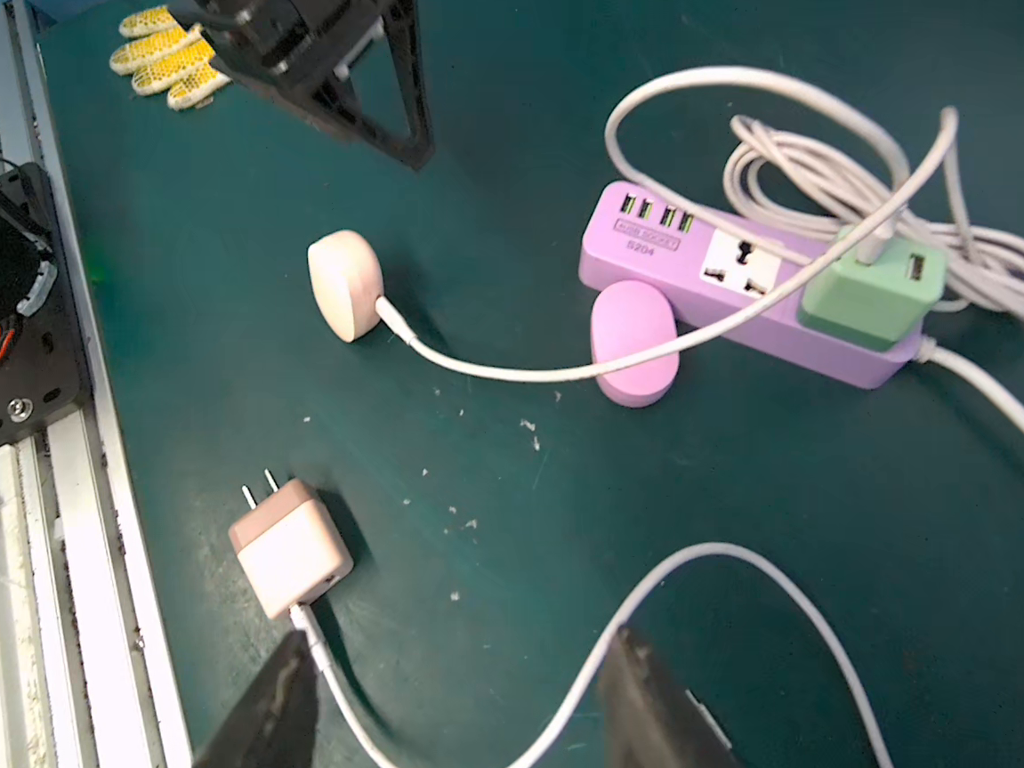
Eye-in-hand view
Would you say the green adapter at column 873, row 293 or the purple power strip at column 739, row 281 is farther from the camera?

the purple power strip

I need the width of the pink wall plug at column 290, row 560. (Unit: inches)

2 inches

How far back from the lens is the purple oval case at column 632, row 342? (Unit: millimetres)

302 millimetres

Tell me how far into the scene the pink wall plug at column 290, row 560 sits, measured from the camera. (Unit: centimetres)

28 centimetres

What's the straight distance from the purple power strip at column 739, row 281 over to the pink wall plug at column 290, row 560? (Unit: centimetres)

25 centimetres

